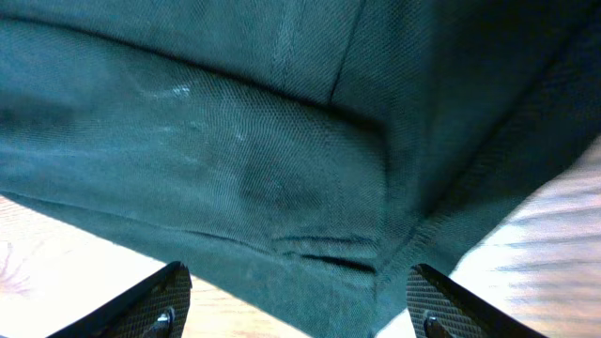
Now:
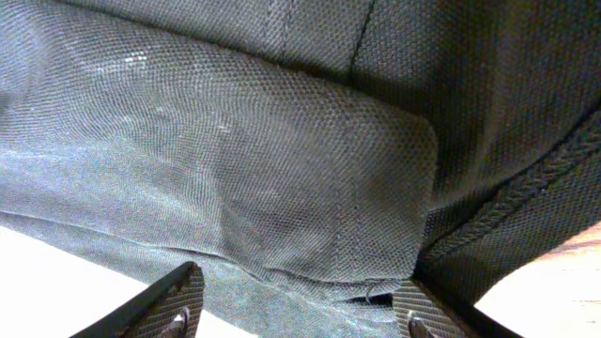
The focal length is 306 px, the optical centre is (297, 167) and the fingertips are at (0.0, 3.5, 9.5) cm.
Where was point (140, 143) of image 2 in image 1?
[174, 146]
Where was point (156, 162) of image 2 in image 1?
[184, 161]
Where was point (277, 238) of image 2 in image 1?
[283, 216]
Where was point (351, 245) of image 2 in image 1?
[339, 212]
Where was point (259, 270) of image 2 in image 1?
[267, 242]
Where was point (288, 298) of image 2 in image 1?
[285, 271]
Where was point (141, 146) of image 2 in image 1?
[174, 149]
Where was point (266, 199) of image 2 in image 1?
[271, 189]
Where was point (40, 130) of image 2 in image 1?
[99, 135]
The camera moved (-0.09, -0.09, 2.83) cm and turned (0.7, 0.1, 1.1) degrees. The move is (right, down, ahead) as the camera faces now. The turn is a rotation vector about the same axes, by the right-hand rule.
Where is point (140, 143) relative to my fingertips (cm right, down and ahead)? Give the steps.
In image 1: (174, 146)
Lens distortion: small
With the camera's turn undone = (174, 146) rotated by (-0.7, -0.1, -1.1) degrees = (173, 152)
Disparity in x = 173 - 140 = 33 px
Pixels from centre = 173 - 297 = -124 px
Depth = (focal length * move right - pixels from centre * move ahead) / disparity = (306 * (-0.09) - (-124) * 2.83) / 33 = (-27.54 - (-350.92)) / 33 = 323.38 / 33 = 9.8 cm
Right of the camera = (x - centre x) * depth / focal length = (140 - 297) * 9.8 / 306 = -5.0 cm
Down from the camera = (y - centre y) * depth / focal length = (143 - 167) * 9.8 / 306 = -0.8 cm
Offset = (right, down, depth) - fingertips = (-5.0, -0.8, 9.8) - (0.0, 3.5, 9.5) = (-5.0, -4.3, 0.3) cm
Between the fingers? no
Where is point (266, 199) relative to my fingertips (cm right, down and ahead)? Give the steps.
In image 1: (271, 189)
Lens distortion: small
With the camera's turn undone = (271, 189) rotated by (-0.7, -0.1, -1.1) degrees = (271, 193)
Disparity in y = 193 - 199 = -6 px, too small to triangulate
Depth: about 8.3 cm
Right of the camera = (x - centre x) * depth / focal length = (266 - 297) * 8.3 / 306 = -0.8 cm
Down from the camera = (y - centre y) * depth / focal length = (199 - 167) * 8.3 / 306 = 0.9 cm
Offset = (right, down, depth) - fingertips = (-0.8, 0.9, 8.3) - (0.0, 3.5, 9.5) = (-0.8, -2.6, -1.2) cm
Between the fingers? no
